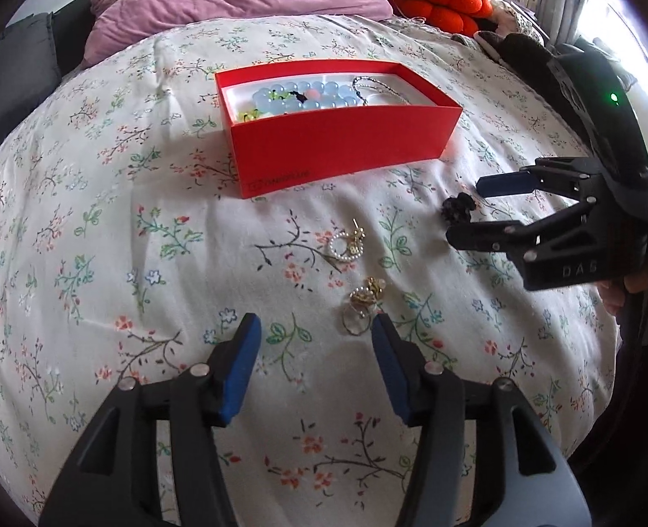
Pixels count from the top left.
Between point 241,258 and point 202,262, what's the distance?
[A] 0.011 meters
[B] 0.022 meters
B
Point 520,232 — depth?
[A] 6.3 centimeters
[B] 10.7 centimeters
B
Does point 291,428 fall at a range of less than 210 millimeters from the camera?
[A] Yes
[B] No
A
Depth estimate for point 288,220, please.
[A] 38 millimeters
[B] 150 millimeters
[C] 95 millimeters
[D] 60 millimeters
B
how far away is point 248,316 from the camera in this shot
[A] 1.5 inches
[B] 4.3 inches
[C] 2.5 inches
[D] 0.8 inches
B
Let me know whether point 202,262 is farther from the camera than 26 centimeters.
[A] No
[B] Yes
A
